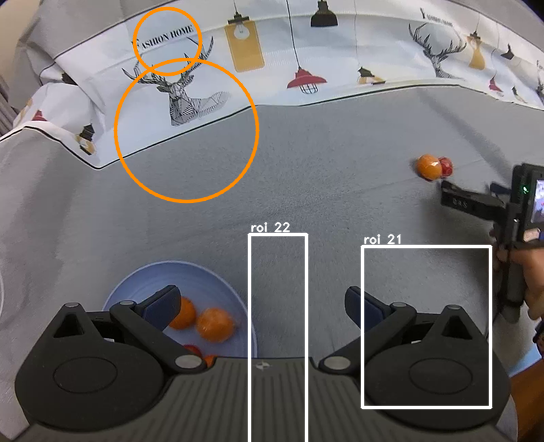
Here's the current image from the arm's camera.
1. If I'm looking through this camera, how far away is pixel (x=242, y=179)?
34.5 centimetres
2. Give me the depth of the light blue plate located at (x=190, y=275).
27.0 centimetres
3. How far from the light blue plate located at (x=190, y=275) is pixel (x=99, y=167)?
31.2 centimetres
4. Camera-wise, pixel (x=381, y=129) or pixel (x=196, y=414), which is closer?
pixel (x=196, y=414)
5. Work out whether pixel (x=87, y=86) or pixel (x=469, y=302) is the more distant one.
pixel (x=87, y=86)
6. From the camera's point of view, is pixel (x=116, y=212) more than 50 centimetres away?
no
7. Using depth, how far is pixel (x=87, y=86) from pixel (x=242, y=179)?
38.9 centimetres
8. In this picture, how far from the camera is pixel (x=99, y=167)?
39.6 centimetres
